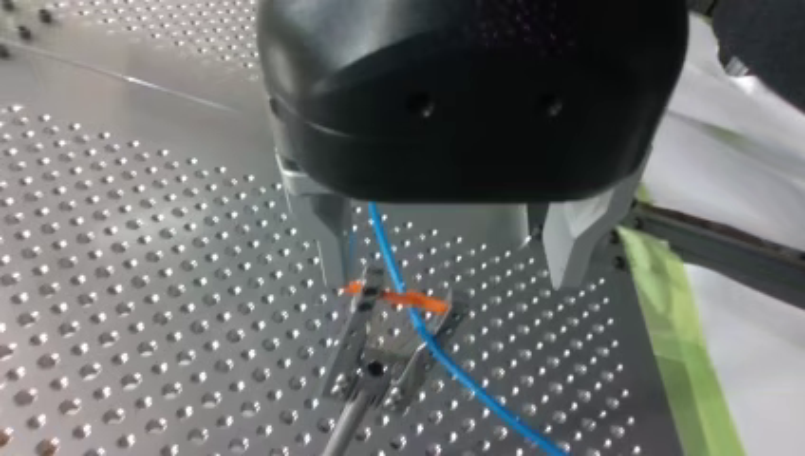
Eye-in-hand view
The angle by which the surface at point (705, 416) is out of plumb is 90 deg.
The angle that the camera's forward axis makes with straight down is 48 deg.
